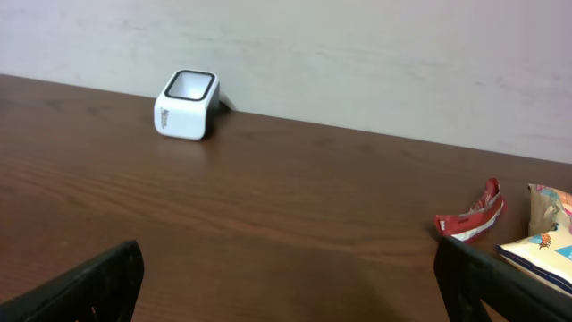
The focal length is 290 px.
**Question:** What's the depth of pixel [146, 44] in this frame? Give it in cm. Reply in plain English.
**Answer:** The photo places pixel [146, 44] at a depth of 57.7 cm.

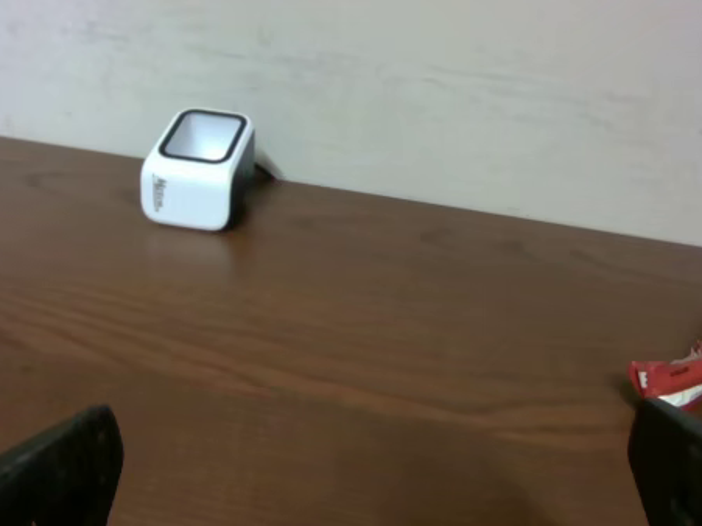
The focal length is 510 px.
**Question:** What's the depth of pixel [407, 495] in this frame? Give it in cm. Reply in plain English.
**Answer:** The photo places pixel [407, 495] at a depth of 26.9 cm.

